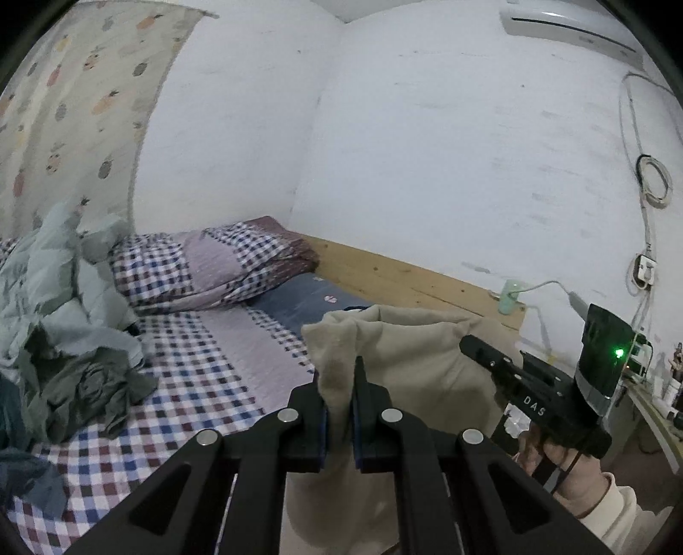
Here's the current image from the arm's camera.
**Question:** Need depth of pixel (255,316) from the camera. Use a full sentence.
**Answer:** As far as I can tell, pixel (255,316) is 1128 millimetres from the camera.

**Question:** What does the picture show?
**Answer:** A gripper is in front of a beige piece of fabric in a bedroom, with a checked bed behind it.

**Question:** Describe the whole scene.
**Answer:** A bed with checked bedding and a pile of clothes stands against white walls, with a pineapple-patterned cloth hanging at the left. In front, black gripper jaws are at a beige piece of fabric, and a hand at the right holds a black device marked DAS with a green light. An air conditioner is mounted high on the wall, with cables hanging below it.

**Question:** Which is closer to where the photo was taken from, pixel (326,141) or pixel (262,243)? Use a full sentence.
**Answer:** Out of pixel (326,141) and pixel (262,243), closest to the camera is pixel (262,243).

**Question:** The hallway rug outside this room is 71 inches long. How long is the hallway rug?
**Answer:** The hallway rug is 71 inches long.

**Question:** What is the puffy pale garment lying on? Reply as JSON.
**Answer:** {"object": "puffy pale garment", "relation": "on", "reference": "bed"}

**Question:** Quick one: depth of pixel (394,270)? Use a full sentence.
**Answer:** The camera is separated from pixel (394,270) by 1126 millimetres.

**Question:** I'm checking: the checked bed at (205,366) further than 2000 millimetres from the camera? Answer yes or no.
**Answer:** no

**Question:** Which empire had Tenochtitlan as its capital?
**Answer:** Tenochtitlan was the capital of the Aztec Empire.

